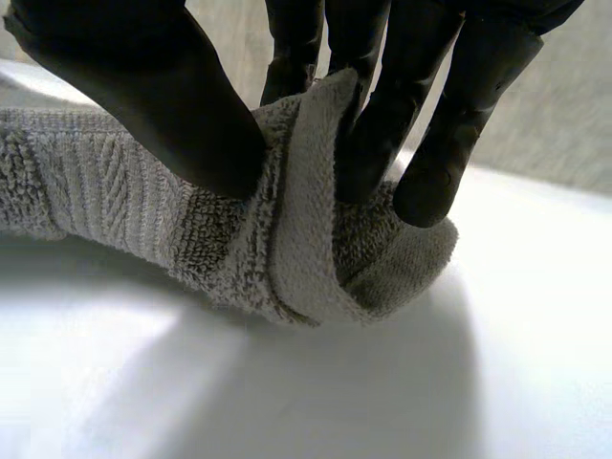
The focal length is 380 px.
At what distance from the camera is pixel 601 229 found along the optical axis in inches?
17.55

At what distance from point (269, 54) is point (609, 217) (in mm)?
542

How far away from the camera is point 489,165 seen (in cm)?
57.1

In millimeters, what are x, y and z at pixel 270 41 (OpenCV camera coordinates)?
(-53, -300, 608)

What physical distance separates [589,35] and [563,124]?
11.2 cm

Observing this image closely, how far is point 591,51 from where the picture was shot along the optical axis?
49.1 centimetres

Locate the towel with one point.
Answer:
[306, 239]

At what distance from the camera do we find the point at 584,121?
1.702ft

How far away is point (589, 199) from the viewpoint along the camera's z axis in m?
0.527

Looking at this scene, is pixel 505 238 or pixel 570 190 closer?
pixel 505 238

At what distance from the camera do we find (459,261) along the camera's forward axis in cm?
33.8

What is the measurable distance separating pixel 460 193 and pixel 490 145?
0.145 metres

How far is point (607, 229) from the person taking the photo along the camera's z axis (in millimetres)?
445

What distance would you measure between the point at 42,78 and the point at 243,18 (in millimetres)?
352

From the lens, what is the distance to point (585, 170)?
0.538 m

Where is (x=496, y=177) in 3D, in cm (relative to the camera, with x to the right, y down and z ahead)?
(28.4, -7.2, 54.9)
